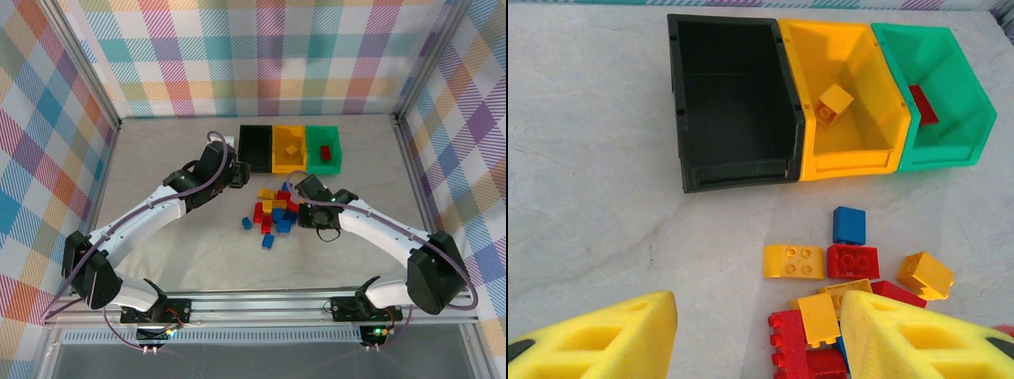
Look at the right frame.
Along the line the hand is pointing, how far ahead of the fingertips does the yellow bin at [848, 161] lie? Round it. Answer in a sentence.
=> The along-axis distance from the fingertips to the yellow bin at [848, 161] works out to 10in.
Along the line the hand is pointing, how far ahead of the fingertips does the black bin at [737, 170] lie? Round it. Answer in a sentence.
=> The along-axis distance from the fingertips to the black bin at [737, 170] works out to 9in.
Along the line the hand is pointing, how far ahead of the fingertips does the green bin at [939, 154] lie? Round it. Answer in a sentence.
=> The along-axis distance from the fingertips to the green bin at [939, 154] works out to 11in.
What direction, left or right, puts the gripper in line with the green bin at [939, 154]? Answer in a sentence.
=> In the photo, the green bin at [939, 154] is found to the right of the gripper.
